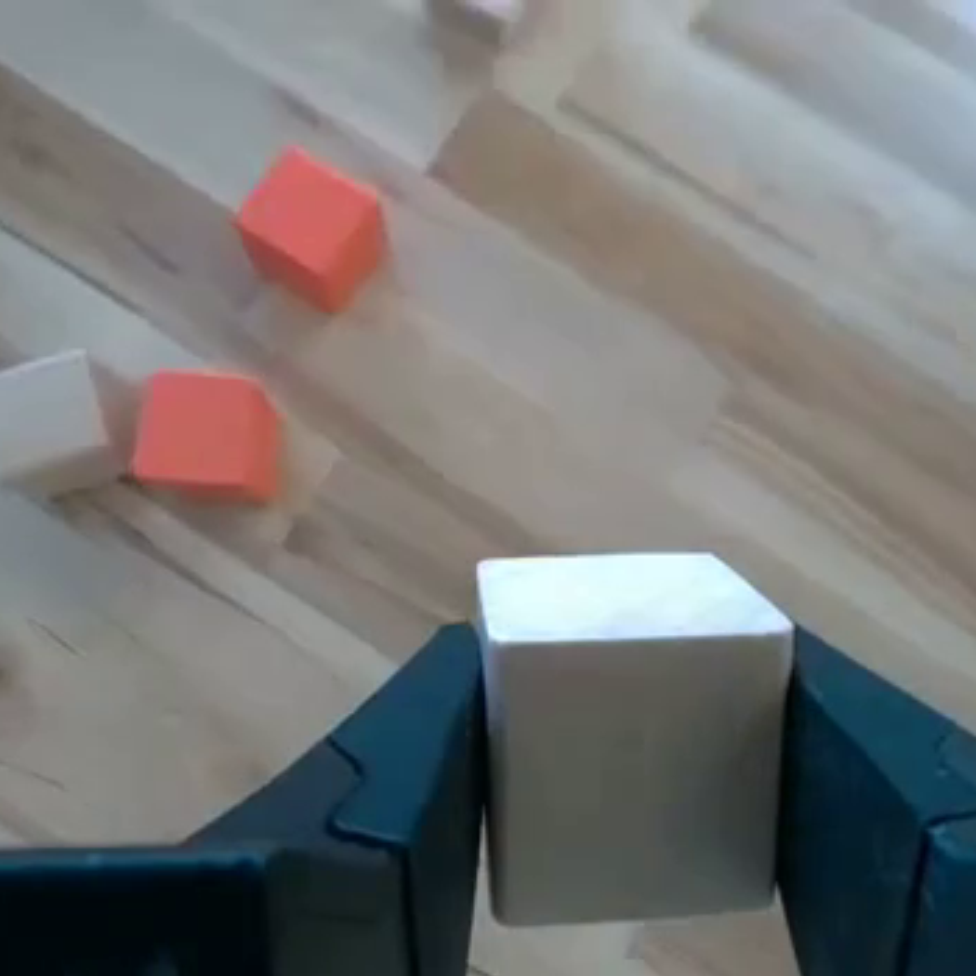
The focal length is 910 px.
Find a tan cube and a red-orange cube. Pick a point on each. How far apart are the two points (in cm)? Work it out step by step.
Tan cube: pixel (48, 405), depth ≈ 23.9 cm
Red-orange cube: pixel (308, 218), depth ≈ 25.2 cm
Difference in the image plane ≈ 8.5 cm
Depth difference = 25.2 − 23.9 = 1.3 cm
Distance = √(difference in the image plane² + depth difference²) = √(8.5² + 1.3²) = 8.6 cm
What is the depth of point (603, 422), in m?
0.279
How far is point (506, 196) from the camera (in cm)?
29.0
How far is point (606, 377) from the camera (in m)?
0.281
